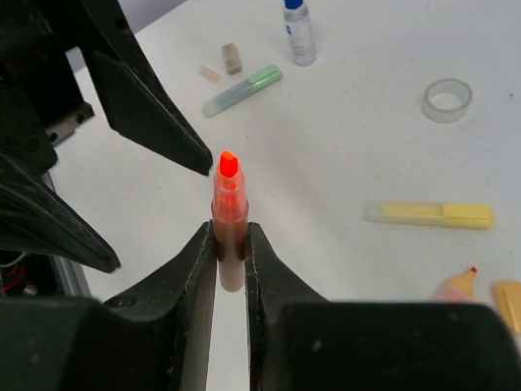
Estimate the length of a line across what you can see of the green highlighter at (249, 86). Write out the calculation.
Actual size ≈ 11.9 cm
Opposite edges: (204, 112), (279, 69)
Size in pixels = √((279 - 204)² + (112 - 69)²) = 86 px
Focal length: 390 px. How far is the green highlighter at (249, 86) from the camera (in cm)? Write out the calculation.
Distance = focal length · actual size / size in pixels = 390 · 11.9 / 86 = 54.0 cm
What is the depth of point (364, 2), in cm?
56.5
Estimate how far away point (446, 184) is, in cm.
40.3
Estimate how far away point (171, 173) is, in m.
0.511
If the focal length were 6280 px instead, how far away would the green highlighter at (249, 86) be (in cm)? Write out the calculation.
Distance = focal length · actual size / size in pixels = 6280 · 11.9 / 86 = 869.0 cm
